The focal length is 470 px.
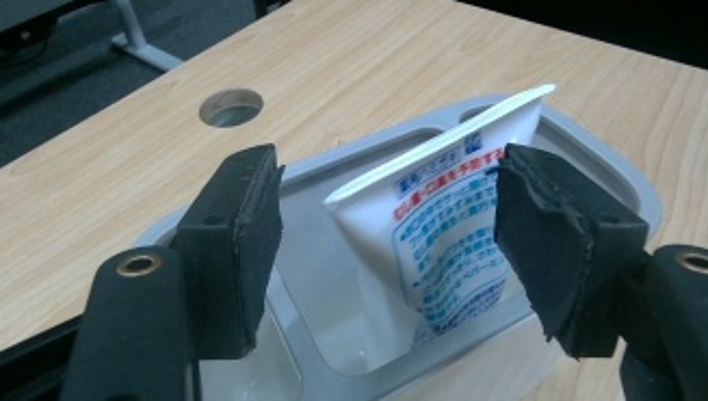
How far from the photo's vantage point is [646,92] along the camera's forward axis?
35.0cm

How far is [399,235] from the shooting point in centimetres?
12.3

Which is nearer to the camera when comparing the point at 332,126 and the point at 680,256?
the point at 680,256

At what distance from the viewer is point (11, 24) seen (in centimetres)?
132.9

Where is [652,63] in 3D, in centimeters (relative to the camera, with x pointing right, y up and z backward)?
(24.3, 11.1, -37.6)

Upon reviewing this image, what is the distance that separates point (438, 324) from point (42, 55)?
1.967 m

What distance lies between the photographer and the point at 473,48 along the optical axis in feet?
1.314

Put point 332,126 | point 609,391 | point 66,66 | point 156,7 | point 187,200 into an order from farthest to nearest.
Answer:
1. point 156,7
2. point 66,66
3. point 332,126
4. point 187,200
5. point 609,391

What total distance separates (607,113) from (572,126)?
206mm

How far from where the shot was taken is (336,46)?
1.360 ft

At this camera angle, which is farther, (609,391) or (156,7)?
(156,7)

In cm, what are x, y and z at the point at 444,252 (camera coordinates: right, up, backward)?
(2.5, -1.4, -12.7)

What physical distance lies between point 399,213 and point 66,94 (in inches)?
66.30

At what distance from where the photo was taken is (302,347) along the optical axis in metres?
0.124

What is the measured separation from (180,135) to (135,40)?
4.711 ft

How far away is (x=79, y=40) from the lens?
1711 millimetres

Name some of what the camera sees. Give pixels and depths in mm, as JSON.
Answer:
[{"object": "pale grey holder", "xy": [600, 161], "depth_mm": 150}]

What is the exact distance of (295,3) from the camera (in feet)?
1.549
